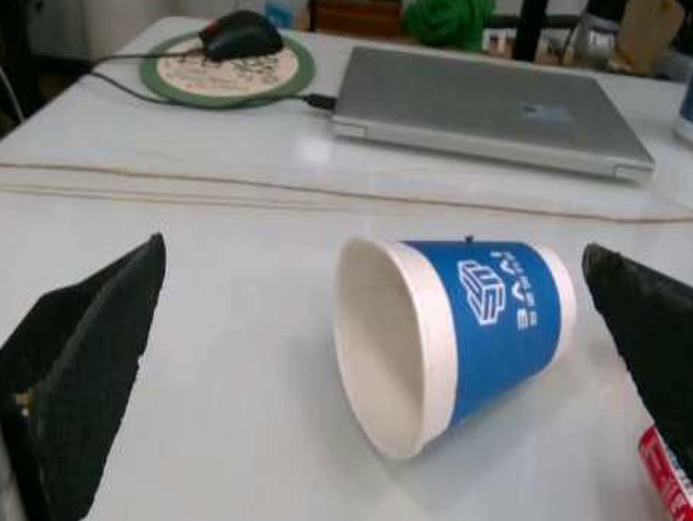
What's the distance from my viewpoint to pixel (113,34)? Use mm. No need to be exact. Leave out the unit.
1962
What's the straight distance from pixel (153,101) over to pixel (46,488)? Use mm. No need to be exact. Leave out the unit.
495
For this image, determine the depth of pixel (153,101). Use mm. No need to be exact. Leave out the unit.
512
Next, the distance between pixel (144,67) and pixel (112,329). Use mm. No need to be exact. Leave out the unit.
543
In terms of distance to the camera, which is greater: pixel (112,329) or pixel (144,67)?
pixel (144,67)
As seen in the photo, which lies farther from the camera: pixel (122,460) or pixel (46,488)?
pixel (122,460)
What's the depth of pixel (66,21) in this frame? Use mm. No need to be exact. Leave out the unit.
2434
